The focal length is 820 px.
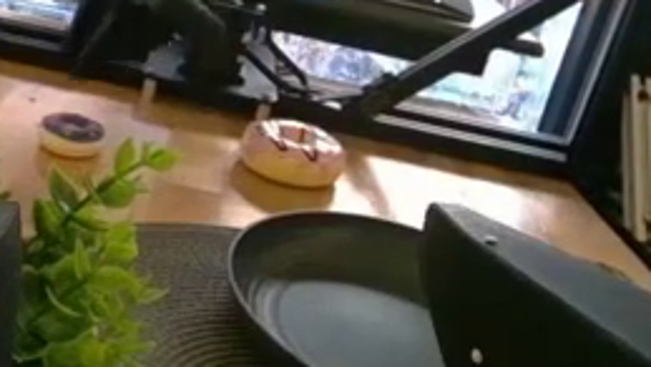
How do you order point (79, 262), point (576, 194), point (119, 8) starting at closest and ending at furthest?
1. point (79, 262)
2. point (119, 8)
3. point (576, 194)

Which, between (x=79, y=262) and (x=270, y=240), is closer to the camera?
(x=79, y=262)

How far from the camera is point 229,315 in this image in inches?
17.59

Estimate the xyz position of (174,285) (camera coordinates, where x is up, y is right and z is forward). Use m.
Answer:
(-0.057, -0.086, 0.460)

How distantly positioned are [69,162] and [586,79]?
51.2 cm

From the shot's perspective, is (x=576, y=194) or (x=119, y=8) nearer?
(x=119, y=8)

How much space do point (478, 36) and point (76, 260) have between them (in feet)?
2.158

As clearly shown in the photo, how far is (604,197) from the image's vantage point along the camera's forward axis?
804 millimetres

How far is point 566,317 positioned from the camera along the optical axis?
83 mm

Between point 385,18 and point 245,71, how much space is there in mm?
341

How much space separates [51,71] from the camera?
0.743 metres

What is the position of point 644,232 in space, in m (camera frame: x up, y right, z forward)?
(-0.037, 0.255, 0.742)

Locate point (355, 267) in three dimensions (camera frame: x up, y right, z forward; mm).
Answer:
(-50, 15, 521)

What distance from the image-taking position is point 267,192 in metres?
0.618

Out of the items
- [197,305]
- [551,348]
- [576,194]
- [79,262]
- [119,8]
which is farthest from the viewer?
[576,194]

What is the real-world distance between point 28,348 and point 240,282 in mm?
258

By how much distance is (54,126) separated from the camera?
0.604 metres

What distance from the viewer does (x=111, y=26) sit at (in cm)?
57.5

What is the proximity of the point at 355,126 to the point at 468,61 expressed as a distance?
12.6 centimetres

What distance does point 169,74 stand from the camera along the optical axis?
2.470 ft

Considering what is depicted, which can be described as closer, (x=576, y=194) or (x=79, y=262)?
(x=79, y=262)

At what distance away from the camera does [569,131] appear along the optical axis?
855 mm

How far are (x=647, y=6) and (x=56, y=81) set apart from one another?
53.4cm
